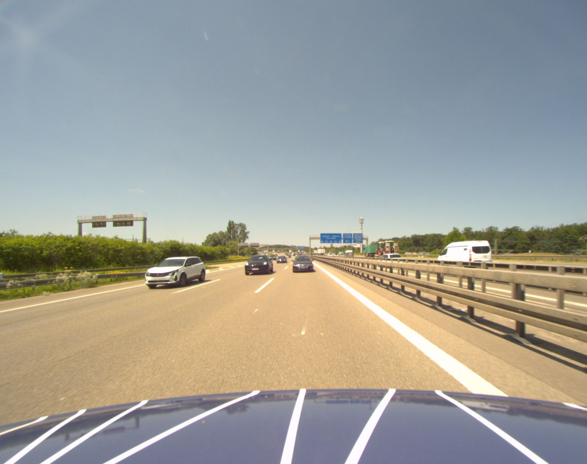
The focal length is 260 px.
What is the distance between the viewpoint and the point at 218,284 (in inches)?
618

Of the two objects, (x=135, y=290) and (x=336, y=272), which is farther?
(x=336, y=272)

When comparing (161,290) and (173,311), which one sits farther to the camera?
(161,290)

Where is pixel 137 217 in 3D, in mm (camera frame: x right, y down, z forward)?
(-31865, -2605, 55829)

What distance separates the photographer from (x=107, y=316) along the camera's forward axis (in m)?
7.88

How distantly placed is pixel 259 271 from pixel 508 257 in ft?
57.8

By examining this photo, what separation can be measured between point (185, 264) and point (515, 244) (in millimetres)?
21594

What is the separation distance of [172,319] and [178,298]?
154 inches

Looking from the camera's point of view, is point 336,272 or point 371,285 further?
point 336,272

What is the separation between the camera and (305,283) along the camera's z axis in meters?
14.7

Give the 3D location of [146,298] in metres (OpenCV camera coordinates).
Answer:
(-6.26, 2.87, 11.29)

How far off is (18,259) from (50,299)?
2246 centimetres

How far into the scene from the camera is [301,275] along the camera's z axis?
1977 cm

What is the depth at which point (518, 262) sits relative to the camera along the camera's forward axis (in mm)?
17126

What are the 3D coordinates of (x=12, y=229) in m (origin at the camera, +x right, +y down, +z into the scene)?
(-33.12, -0.10, 32.65)

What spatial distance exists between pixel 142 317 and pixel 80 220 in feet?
220

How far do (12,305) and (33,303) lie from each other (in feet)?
1.86

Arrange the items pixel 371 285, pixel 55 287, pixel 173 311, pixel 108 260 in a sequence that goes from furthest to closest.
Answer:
pixel 108 260 > pixel 55 287 > pixel 371 285 > pixel 173 311

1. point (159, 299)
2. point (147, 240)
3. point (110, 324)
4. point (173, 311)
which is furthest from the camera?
point (147, 240)

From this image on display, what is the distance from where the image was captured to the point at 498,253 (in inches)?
676

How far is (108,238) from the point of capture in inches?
1659

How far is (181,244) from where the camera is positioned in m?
52.5

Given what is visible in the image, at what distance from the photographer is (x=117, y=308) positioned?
901 cm
